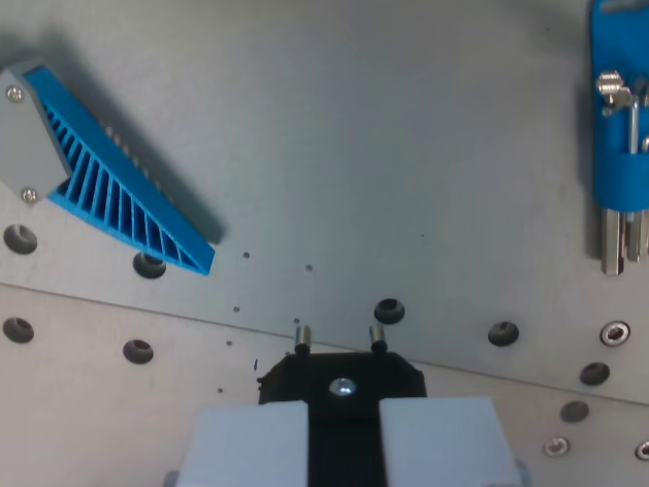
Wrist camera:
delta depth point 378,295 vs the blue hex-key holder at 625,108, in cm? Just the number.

6.7

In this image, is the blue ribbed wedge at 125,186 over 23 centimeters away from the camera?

yes

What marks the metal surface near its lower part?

Scattered round holes

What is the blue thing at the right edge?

It is a holder with metal tools in it.

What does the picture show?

A gripper is over a grey metal surface with holes, with a blue ribbed finger-like part on the left and a blue holder of metal tools on the right.

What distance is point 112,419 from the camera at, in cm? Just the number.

39.8

